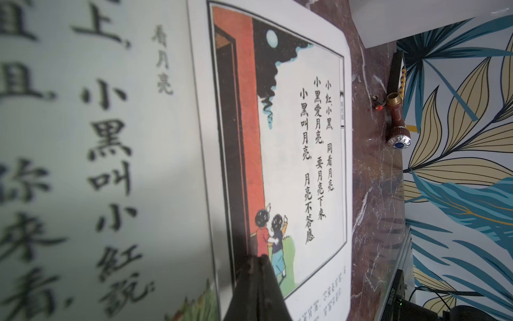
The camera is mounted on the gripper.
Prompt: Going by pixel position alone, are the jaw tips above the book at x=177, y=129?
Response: No

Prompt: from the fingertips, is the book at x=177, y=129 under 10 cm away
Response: Yes

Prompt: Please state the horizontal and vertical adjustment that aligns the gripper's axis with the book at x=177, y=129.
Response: 0.031 m left, 0.066 m up

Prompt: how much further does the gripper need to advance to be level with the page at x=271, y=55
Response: Approx. 0.062 m

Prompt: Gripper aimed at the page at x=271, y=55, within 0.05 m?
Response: No

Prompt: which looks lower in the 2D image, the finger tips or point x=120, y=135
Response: The finger tips

